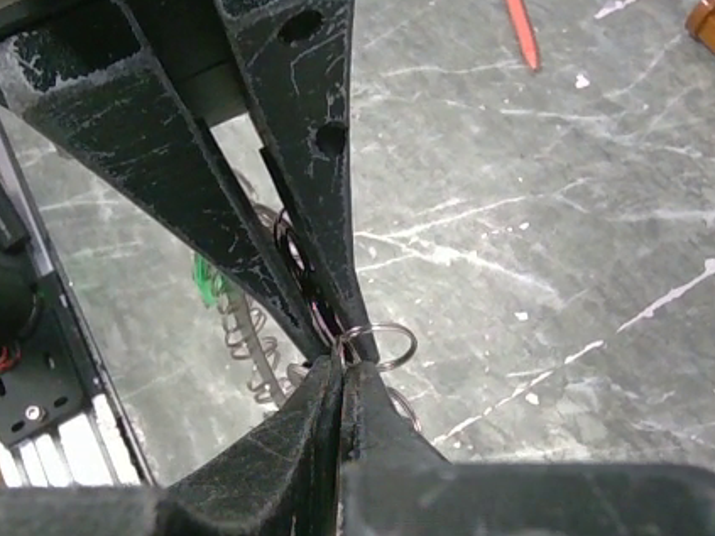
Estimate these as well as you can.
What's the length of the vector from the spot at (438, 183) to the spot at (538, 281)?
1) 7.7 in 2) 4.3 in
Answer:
2)
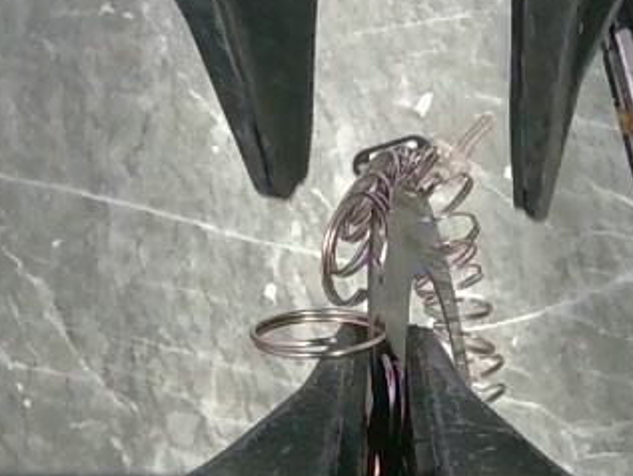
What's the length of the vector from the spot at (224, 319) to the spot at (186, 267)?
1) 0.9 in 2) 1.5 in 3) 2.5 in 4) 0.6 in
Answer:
2)
